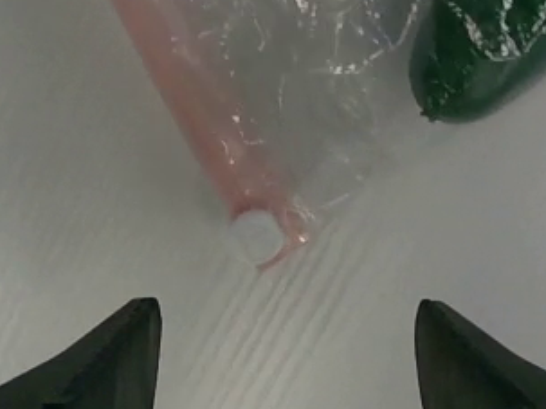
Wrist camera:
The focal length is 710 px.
Looking through the camera, point (80, 53) is about 0.176 metres away.
In the real scene, point (143, 290) and point (38, 40) are separated by 0.071 metres, point to point.
The photo places point (38, 40) at a depth of 0.173 metres.
The distance from the camera to point (420, 170) is 0.211 metres.
Seen from the camera, point (141, 181) lies at a depth of 0.188 metres.
The real-world distance between point (336, 58) and point (141, 181) is approximately 0.062 metres.
From the lens, point (336, 58) is about 0.195 metres away.
In camera coordinates, point (321, 343) has a depth of 0.216 metres.
